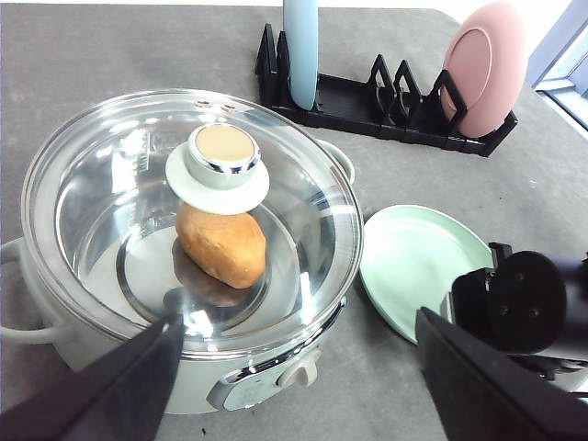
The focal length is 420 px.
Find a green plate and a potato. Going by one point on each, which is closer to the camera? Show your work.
Green plate: pixel (417, 248), depth ≈ 55.0 cm
Potato: pixel (225, 245), depth ≈ 33.9 cm
Compare the depths: 33.9 < 55.0
Closer to the camera: potato
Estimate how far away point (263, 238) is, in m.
0.362
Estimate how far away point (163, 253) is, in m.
0.391
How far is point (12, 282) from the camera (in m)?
0.372
